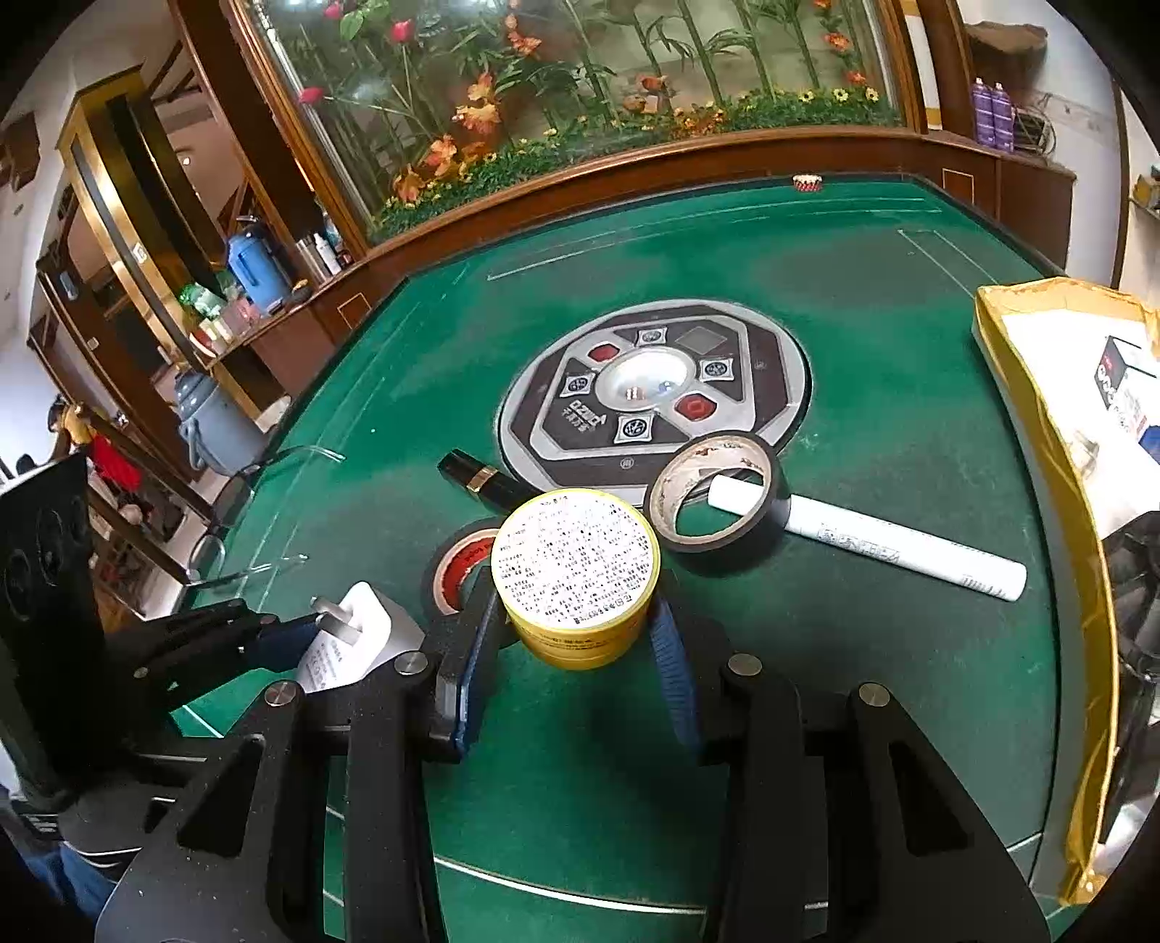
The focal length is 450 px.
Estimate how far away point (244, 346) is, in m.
1.37
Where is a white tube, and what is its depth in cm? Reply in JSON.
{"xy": [900, 548], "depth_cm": 13.1}
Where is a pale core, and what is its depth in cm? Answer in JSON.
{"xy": [715, 501], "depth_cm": 17.6}
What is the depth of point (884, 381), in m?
0.20
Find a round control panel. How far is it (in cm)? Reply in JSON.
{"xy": [653, 392], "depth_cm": 24.7}
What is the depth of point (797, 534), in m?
0.16
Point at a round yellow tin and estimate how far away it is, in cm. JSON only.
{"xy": [577, 574], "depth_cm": 9.3}
